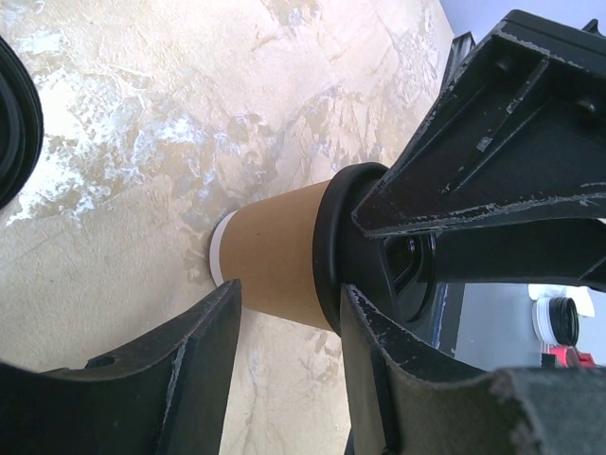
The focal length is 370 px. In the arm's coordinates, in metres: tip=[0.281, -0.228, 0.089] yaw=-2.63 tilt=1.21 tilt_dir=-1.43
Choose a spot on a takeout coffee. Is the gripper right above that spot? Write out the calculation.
Takeout coffee: pixel (279, 251)
Spot straight below the gripper: (189, 296)
Error right in the image ≈ 0.004 m
Error up in the image ≈ 0.018 m
Image right, in the arm's axes = (cos(yaw), sin(yaw)) = (cos(-2.63), sin(-2.63)) = (-0.872, -0.490)
Image up, in the arm's axes = (-sin(yaw), cos(yaw)) = (0.490, -0.872)
Move = error right × image right + error up × image up = 0.004 × (-0.872, -0.490) + 0.018 × (0.490, -0.872) = (0.005, -0.018) m
New position = tip + move = (0.281, -0.228) + (0.005, -0.018) = (0.286, -0.246) m
Length of the move = √(0.005² + (-0.018)²) = 0.019 m
Lined up (within 0.02 m)? 0.019 < 0.02, so yes
